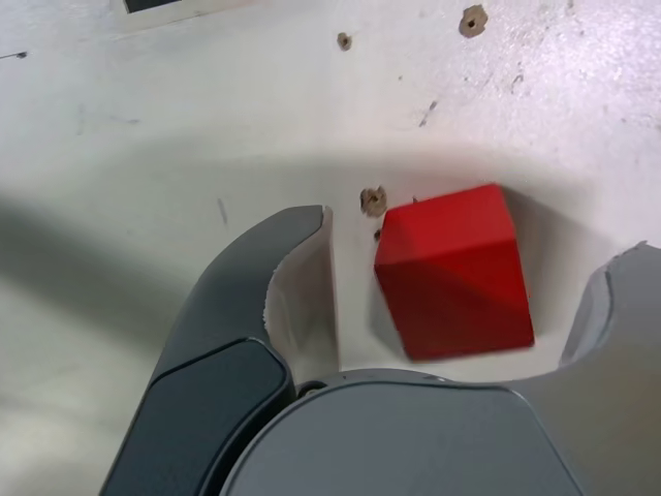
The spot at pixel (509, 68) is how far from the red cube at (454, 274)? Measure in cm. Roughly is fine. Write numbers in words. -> six centimetres
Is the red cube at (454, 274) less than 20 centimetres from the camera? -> yep
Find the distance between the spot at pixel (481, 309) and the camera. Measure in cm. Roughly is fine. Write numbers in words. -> twelve centimetres
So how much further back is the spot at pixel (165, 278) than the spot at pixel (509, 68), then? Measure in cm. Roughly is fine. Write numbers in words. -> eight centimetres
